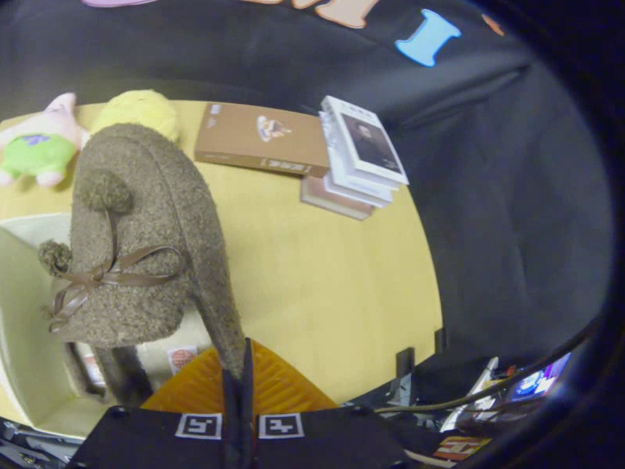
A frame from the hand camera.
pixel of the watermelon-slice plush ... can't see any watermelon-slice plush
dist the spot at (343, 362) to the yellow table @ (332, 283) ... 0.18 m
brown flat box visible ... Y
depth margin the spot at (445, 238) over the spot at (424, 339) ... 0.48 m
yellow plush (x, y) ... (139, 112)
